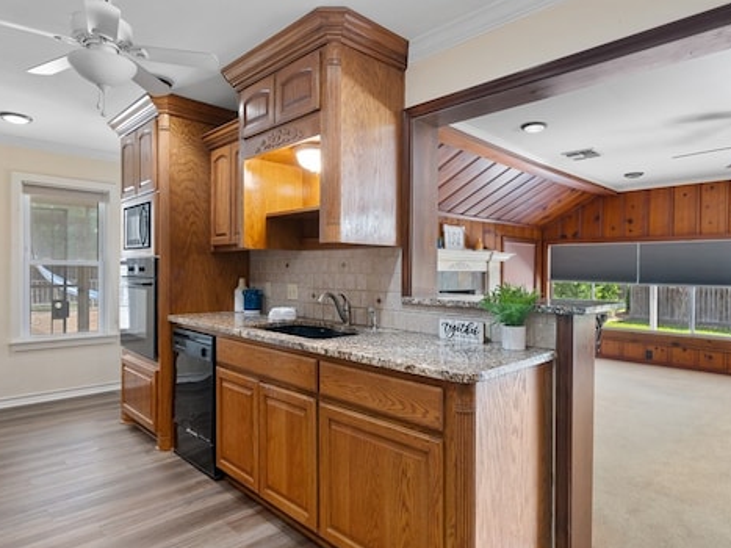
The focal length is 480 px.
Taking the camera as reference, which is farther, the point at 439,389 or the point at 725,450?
the point at 725,450

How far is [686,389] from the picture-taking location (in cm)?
520

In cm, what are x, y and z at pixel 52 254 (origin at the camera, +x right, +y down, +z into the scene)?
(-308, -19, 479)

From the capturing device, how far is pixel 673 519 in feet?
8.05

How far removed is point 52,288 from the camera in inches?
189

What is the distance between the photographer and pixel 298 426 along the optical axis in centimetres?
227

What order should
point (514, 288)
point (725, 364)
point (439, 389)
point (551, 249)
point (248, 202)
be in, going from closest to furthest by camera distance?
1. point (439, 389)
2. point (514, 288)
3. point (248, 202)
4. point (725, 364)
5. point (551, 249)

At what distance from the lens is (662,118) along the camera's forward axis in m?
3.86

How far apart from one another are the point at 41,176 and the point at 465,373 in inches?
188

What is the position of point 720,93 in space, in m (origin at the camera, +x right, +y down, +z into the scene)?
(2.51, -1.27, 3.31)

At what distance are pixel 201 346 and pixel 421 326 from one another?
1.42 metres

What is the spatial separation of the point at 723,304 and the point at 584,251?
6.30 feet

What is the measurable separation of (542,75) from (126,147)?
3.30 m

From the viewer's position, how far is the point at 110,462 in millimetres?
3225

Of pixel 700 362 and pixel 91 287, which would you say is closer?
pixel 91 287

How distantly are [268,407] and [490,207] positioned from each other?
14.4 ft

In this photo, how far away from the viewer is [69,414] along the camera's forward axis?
14.0 ft

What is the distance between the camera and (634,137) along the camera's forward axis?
14.3 feet

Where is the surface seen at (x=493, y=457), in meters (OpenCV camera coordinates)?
(0.47, 0.67, 1.71)

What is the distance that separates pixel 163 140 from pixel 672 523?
392 centimetres

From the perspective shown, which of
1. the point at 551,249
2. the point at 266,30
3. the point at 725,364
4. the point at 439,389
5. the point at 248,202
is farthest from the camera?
the point at 551,249

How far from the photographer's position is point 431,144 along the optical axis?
276cm

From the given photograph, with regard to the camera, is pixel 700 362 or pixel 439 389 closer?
pixel 439 389
